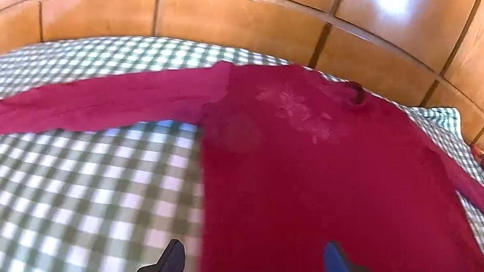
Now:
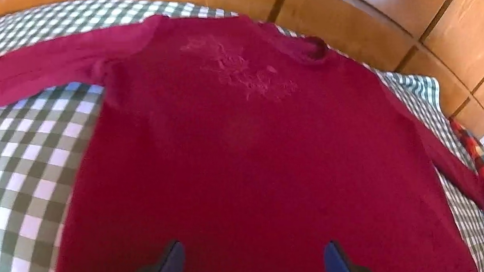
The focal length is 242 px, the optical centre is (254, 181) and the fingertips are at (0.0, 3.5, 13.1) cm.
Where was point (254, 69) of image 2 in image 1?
[315, 116]
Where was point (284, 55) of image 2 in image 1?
[334, 102]
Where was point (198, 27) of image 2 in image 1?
[261, 75]
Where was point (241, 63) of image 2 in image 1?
[305, 112]
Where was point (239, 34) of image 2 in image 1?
[297, 84]
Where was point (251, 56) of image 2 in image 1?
[311, 105]
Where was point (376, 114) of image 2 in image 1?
[407, 150]
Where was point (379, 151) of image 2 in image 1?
[411, 180]
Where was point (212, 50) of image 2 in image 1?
[281, 99]
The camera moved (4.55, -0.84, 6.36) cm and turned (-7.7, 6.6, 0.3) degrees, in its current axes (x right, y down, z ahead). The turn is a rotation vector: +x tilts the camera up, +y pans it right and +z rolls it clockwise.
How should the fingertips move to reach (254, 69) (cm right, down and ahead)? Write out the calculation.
Same point in image 1: (315, 116)
Lens distortion: too large to triangulate
Depth by eye ≈ 23.5 cm
Right of the camera ≈ 0.0 cm
Down from the camera ≈ -11.8 cm
Offset = (right, down, depth) − fingertips = (0.0, -11.8, 23.5) − (0.0, 3.5, 13.1) = (0.0, -15.3, 10.4) cm
Between the fingers? no
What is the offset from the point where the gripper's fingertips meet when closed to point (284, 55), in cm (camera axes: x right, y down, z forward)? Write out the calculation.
Same point in image 1: (334, 102)
Lens distortion: too large to triangulate
Depth by eye ≈ 27.4 cm
Right of the camera ≈ 3.8 cm
Down from the camera ≈ -15.9 cm
Offset = (right, down, depth) − fingertips = (3.8, -15.9, 27.4) − (0.0, 3.5, 13.1) = (3.8, -19.4, 14.3) cm
Between the fingers? no
